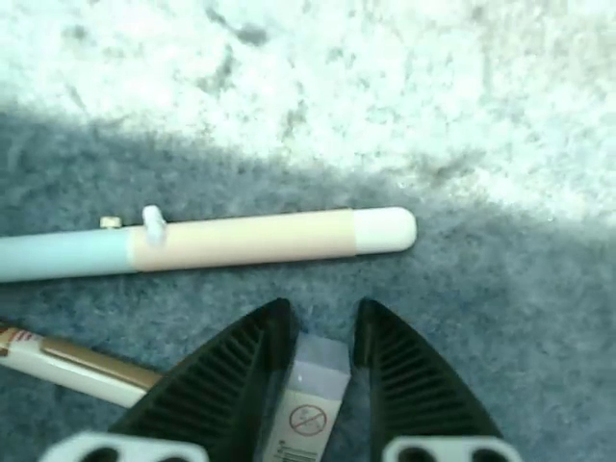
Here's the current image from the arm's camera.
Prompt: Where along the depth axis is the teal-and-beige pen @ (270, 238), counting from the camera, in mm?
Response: 108 mm

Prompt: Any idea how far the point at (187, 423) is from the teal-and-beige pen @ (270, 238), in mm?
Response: 45 mm

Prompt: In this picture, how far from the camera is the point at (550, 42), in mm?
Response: 103 mm

